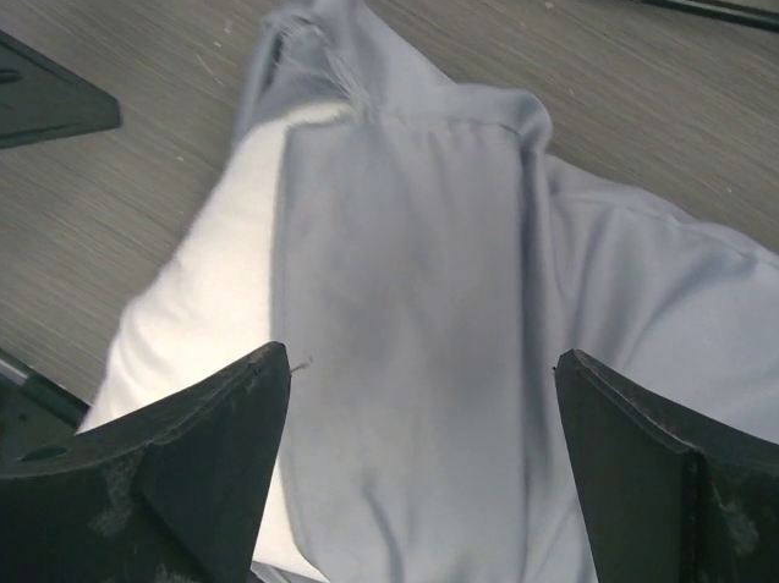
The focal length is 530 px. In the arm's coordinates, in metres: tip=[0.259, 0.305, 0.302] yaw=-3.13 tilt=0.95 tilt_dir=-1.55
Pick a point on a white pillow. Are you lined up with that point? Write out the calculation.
White pillow: at (195, 323)
Spot straight below the gripper: (426, 351)
Offset right in the picture ≈ -0.113 m
Offset up in the picture ≈ 0.013 m
Picture right, in the arm's axes = (cos(yaw), sin(yaw)) = (cos(-3.13), sin(-3.13)) = (-1.000, -0.012)
Picture up, in the arm's axes = (-sin(yaw), cos(yaw)) = (0.012, -1.000)
Move = offset right · picture right + offset up · picture up = -0.113 · (-1.000, -0.012) + 0.013 · (0.012, -1.000) = (0.113, -0.012) m
New position = tip + move = (0.259, 0.305) + (0.113, -0.012) = (0.372, 0.293) m
Length of the move = √(0.113² + (-0.012)²) = 0.114 m
Lined up (within 0.02 m)? 0.114 ≥ 0.02, so no
